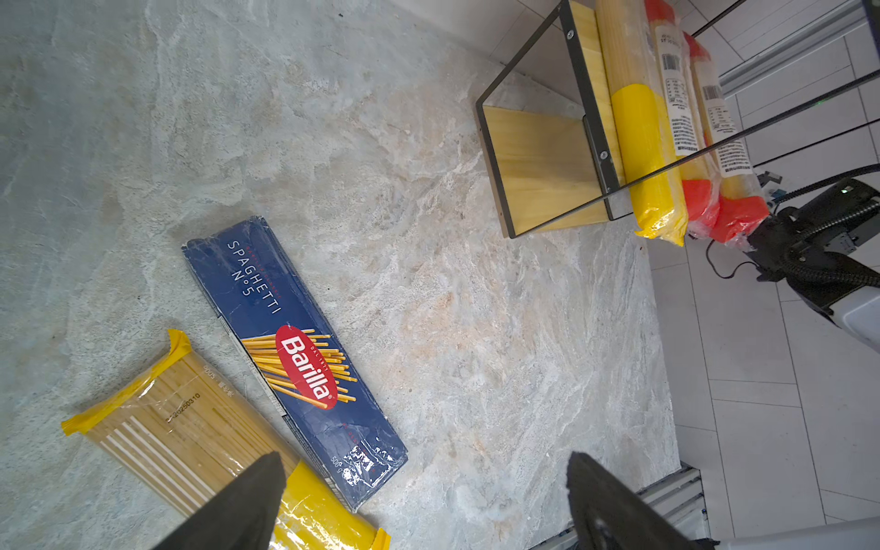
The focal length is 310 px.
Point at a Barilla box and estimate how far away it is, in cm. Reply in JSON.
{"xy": [258, 294], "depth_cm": 27.7}
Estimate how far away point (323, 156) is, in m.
0.364
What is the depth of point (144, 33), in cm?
29.1
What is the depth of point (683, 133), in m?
0.354
